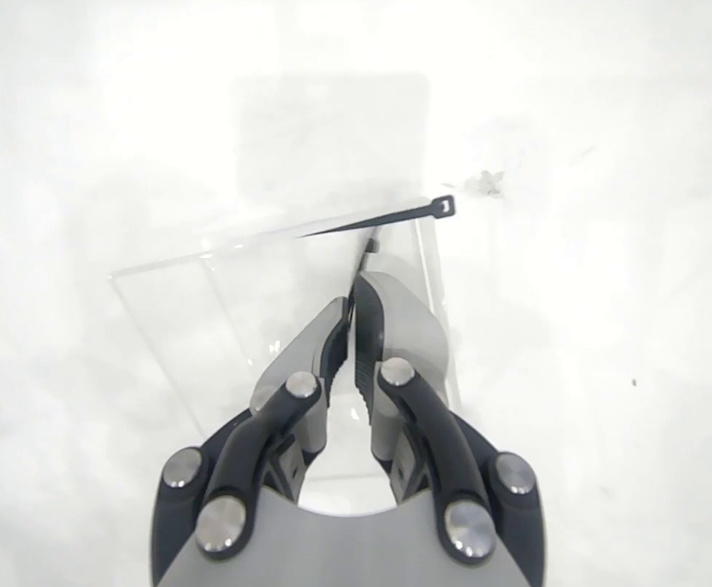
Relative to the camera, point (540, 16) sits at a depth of 95 millimeters.
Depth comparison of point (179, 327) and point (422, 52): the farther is point (179, 327).
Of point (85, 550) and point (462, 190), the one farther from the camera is point (85, 550).
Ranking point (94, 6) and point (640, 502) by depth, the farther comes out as point (640, 502).
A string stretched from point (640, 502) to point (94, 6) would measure 309 millimeters.
